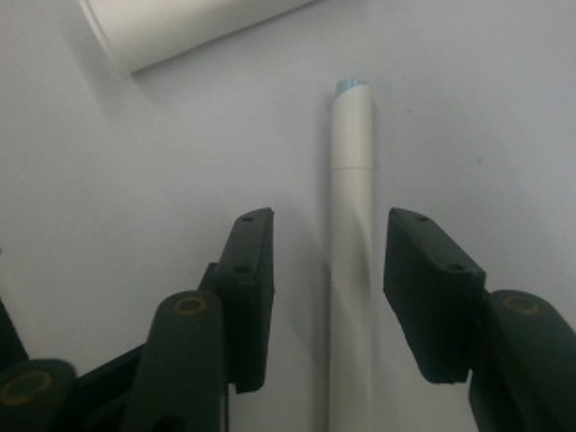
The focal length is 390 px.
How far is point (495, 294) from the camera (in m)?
0.071
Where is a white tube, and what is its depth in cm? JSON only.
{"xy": [177, 22], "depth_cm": 10.6}
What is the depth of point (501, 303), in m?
0.068
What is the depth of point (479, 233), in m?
0.133
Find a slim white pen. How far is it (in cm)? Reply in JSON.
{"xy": [351, 234], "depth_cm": 12.2}
